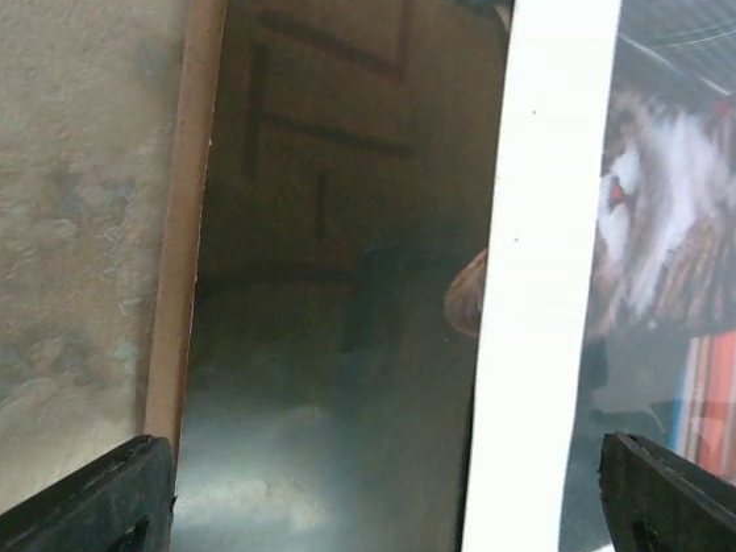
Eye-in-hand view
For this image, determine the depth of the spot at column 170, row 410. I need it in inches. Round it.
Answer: 4 in.
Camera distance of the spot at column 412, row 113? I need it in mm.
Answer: Maybe 137 mm.
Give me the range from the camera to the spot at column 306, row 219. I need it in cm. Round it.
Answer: Estimated at 12 cm.
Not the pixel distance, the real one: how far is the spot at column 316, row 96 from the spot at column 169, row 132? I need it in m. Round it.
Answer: 0.04 m
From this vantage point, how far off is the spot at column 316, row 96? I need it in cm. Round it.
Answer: The camera is 12 cm from the spot at column 316, row 96.
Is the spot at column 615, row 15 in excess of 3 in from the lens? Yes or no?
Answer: Yes
